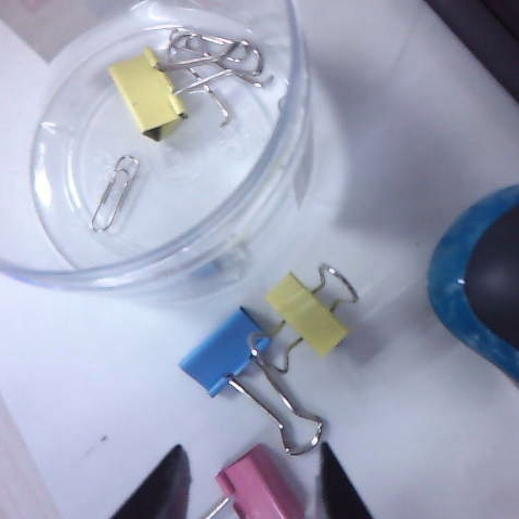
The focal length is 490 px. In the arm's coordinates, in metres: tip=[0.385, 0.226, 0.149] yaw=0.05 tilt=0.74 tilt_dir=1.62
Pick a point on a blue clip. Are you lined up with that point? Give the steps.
Blue clip: pixel (222, 357)
Spot straight below the gripper: (275, 412)
Offset right in the picture ≈ -0.017 m
Offset up in the picture ≈ 0.017 m
Picture right, in the arm's axes = (cos(yaw), sin(yaw)) = (cos(0.05), sin(0.05)) = (0.999, 0.050)
Picture up, in the arm's axes = (-sin(yaw), cos(yaw)) = (-0.050, 0.999)
Move = offset right · picture right + offset up · picture up = -0.017 · (0.999, 0.050) + 0.017 · (-0.050, 0.999) = (-0.018, 0.016) m
Goal = tip + move = (0.385, 0.226) + (-0.018, 0.016) = (0.367, 0.242) m
Distance to move = √((-0.018)² + 0.016²) = 0.024 m
Lined up (within 0.02 m)? 0.024 ≥ 0.02, so no
